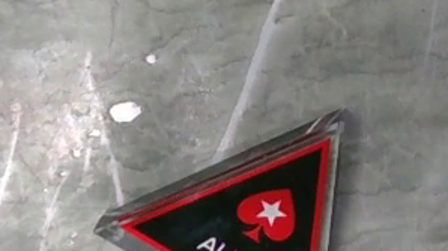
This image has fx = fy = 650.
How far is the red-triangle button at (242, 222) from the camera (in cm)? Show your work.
Physical size ≈ 5.6 cm
Edge pixels: (115, 209), (329, 232)
Apparent size = √((329 - 115)² + (232 - 209)²) = 215 px
Depth = focal length · physical size / apparent size = 650 · 5.6 / 215 = 16.9 cm
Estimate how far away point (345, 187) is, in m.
0.16
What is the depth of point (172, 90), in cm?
15.7
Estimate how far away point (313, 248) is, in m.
0.17
